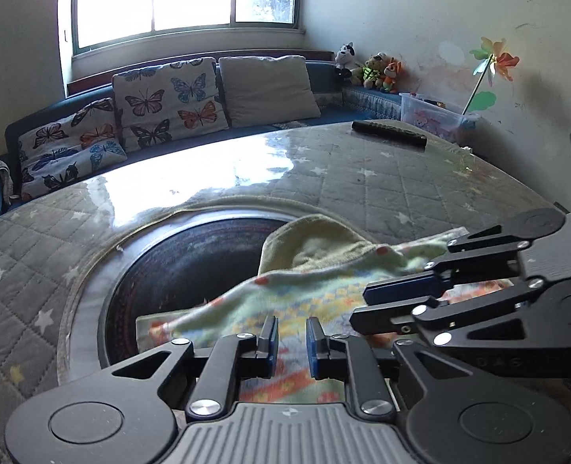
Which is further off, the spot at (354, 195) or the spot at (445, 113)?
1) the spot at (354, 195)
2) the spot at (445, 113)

2

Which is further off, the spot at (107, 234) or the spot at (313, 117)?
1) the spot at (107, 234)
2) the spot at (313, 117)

2

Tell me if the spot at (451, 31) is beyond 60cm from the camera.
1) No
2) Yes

2

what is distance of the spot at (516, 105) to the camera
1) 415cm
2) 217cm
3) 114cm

3

